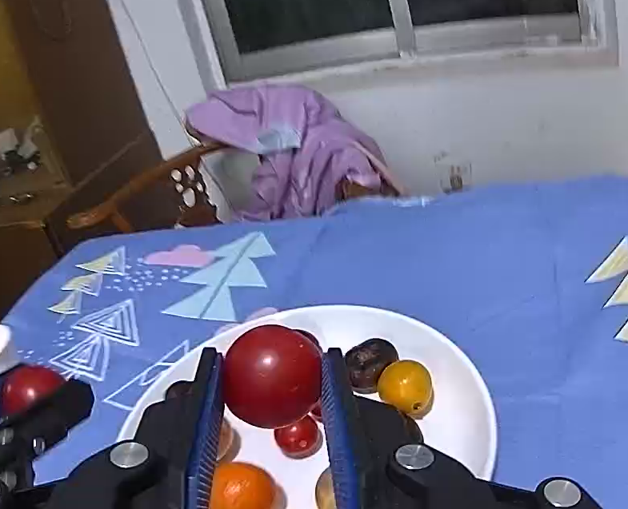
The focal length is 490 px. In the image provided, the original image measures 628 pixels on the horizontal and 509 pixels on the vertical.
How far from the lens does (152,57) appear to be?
1335 millimetres

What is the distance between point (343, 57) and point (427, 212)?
3.191 feet

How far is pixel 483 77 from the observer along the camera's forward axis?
118.1cm

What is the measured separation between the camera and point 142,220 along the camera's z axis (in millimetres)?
1249

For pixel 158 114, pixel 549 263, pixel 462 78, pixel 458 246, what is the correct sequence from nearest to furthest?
pixel 549 263, pixel 458 246, pixel 462 78, pixel 158 114

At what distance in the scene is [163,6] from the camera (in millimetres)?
1237

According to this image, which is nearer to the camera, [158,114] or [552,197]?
[552,197]

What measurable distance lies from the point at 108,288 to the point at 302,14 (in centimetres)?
110.3

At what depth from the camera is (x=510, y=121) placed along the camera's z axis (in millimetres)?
1226

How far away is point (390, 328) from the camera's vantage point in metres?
0.376

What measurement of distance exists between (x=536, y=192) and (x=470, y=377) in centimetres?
30.2

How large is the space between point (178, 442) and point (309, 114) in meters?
1.019

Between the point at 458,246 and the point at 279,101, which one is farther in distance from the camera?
the point at 279,101

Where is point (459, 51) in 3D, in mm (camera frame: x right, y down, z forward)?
(417, -563, 1260)

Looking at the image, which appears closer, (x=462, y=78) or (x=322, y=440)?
(x=322, y=440)

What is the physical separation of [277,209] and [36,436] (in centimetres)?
102.8

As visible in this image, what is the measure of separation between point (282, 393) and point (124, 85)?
1435 millimetres

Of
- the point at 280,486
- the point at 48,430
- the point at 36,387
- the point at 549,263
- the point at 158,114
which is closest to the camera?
the point at 48,430

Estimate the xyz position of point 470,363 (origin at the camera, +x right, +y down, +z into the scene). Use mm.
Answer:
(107, 74, 319)

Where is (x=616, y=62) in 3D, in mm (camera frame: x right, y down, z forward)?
(822, -500, 1069)

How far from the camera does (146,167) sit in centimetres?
142.5

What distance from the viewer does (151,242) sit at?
0.631 m

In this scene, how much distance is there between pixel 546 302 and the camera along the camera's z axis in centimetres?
39.2
